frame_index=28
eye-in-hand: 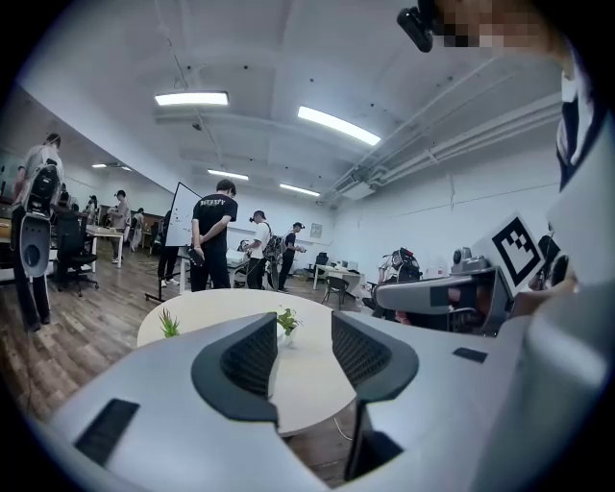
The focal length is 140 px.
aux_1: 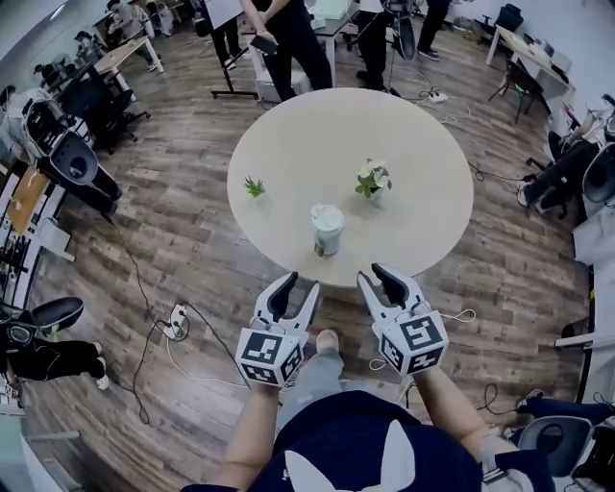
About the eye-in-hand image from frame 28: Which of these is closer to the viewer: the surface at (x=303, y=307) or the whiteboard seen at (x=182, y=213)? the surface at (x=303, y=307)
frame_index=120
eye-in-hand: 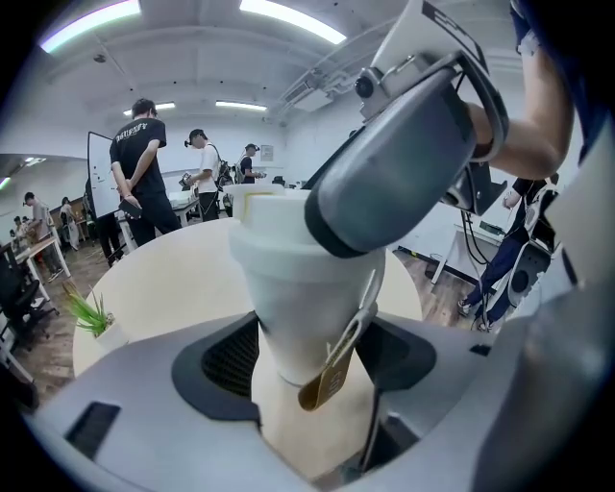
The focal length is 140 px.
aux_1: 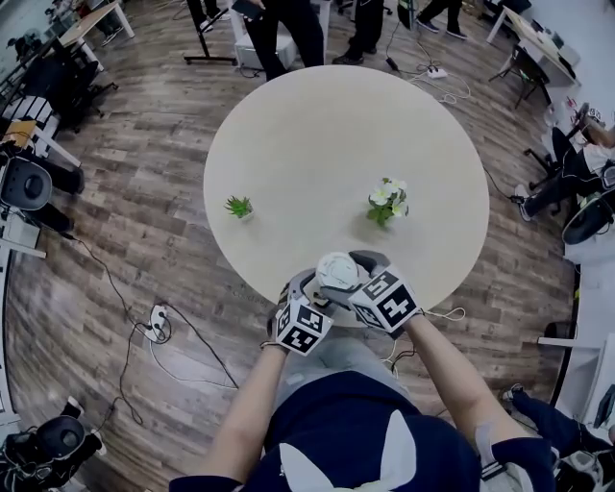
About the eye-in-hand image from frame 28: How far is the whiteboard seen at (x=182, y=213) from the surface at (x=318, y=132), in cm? about 281cm
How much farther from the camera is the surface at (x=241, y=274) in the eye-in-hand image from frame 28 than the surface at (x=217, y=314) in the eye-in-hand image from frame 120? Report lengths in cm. 285cm
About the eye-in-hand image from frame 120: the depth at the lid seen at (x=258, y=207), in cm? about 5cm
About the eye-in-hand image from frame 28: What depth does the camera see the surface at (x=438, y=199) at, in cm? about 188cm
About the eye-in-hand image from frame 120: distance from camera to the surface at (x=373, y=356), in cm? about 6cm
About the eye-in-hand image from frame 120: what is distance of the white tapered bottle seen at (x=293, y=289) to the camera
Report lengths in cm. about 5cm
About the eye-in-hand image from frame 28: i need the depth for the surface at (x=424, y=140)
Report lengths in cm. about 186cm
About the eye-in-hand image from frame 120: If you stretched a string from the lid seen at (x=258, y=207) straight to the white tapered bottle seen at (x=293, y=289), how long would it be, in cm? about 3cm
